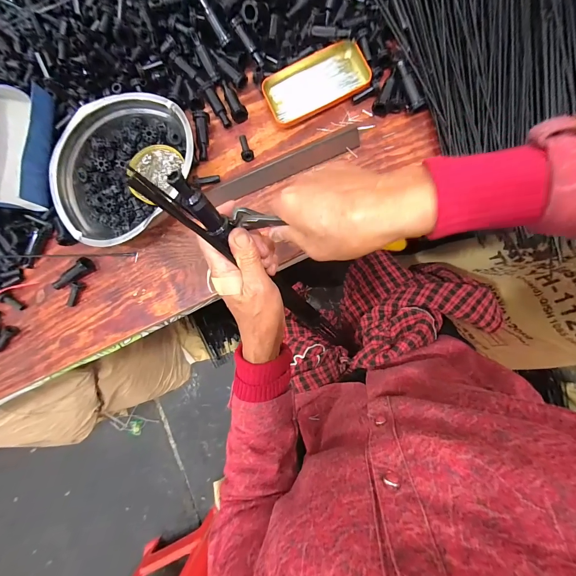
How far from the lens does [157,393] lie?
3.728ft

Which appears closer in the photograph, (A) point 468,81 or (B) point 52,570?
(A) point 468,81

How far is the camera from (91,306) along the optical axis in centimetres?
44.4

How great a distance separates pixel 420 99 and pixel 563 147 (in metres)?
0.28

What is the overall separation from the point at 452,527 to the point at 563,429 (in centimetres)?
9.2

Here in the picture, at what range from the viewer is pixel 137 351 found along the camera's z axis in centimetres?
91.3

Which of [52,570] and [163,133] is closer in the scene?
[163,133]

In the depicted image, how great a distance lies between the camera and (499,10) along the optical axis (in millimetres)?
355

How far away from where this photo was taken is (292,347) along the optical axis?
56.2 centimetres

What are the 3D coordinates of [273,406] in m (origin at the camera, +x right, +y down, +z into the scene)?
(-0.015, 0.128, 0.314)

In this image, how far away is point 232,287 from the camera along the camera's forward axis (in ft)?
0.90

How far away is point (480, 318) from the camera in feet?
1.61

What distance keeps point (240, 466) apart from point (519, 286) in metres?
0.74

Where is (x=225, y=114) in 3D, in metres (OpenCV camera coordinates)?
(-0.093, -0.259, 0.433)

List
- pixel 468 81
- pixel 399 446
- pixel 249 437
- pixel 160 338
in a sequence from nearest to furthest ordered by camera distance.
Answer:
1. pixel 399 446
2. pixel 249 437
3. pixel 468 81
4. pixel 160 338

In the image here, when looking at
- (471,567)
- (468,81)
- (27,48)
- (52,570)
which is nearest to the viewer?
(471,567)

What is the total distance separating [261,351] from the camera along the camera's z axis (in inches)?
11.53

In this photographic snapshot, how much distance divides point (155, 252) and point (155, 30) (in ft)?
1.04

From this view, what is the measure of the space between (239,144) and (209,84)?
0.10 m

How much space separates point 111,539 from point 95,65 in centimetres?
197.8

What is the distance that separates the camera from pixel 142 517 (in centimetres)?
127.1

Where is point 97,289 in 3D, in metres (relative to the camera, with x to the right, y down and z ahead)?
(-0.292, 0.003, 0.445)

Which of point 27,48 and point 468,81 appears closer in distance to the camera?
point 468,81
